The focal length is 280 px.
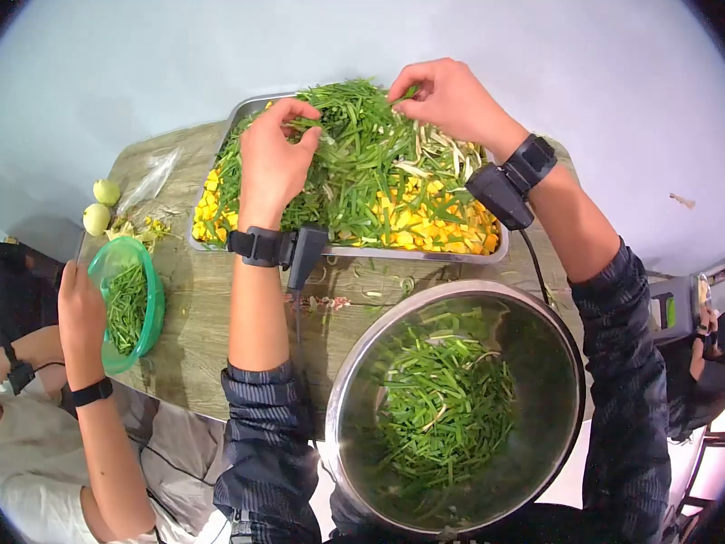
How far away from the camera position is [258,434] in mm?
243

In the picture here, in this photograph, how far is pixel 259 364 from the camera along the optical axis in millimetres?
266

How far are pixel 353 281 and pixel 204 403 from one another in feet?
1.015

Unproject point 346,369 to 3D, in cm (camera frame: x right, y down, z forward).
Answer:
(-1.5, 9.3, 25.4)

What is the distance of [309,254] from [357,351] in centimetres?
10.9

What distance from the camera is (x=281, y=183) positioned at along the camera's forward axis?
0.786ft

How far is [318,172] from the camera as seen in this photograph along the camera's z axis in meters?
0.354

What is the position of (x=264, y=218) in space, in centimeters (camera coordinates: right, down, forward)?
(-9.0, -4.9, 24.1)

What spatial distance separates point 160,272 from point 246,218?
0.316m

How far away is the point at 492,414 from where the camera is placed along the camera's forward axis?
12.40 inches

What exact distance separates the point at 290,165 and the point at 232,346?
0.645ft

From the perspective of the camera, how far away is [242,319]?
259 millimetres

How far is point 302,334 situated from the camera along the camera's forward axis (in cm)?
37.5

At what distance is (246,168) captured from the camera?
24.3 centimetres

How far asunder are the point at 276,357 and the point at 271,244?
121mm

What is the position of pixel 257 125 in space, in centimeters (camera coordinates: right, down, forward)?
(-10.1, -14.3, 22.9)

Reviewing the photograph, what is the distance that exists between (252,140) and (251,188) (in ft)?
0.160

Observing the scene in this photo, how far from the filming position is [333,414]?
23.7 centimetres
